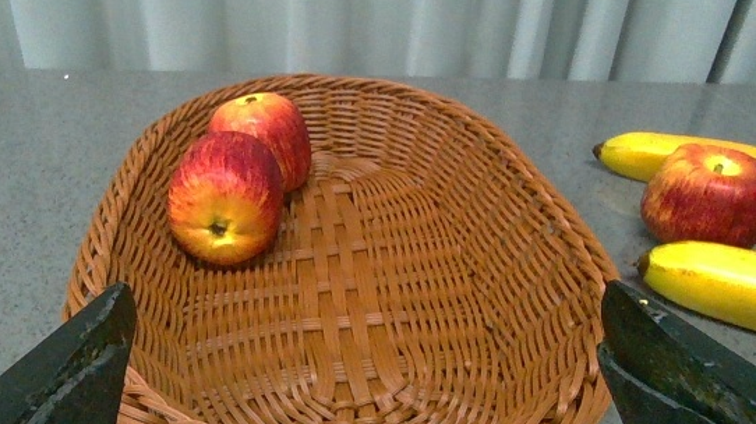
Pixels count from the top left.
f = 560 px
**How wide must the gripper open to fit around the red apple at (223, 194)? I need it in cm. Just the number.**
6.2

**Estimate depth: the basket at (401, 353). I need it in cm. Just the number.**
26.9

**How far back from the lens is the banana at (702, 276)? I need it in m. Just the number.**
0.300

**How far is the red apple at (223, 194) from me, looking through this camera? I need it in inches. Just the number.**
11.4

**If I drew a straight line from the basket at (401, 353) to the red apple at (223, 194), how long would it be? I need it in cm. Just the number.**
11.9

